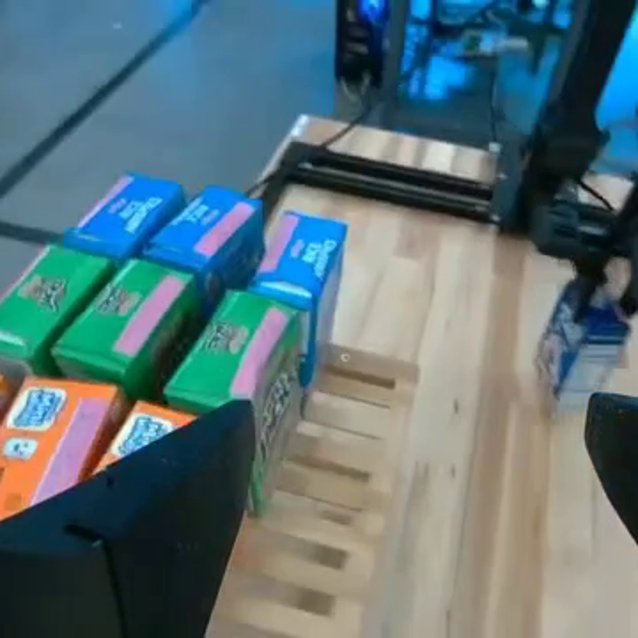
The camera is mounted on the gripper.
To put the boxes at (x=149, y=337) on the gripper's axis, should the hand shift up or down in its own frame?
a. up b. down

b. down

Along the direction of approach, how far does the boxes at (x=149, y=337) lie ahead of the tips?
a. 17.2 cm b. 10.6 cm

a. 17.2 cm

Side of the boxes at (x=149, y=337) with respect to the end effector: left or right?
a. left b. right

a. left

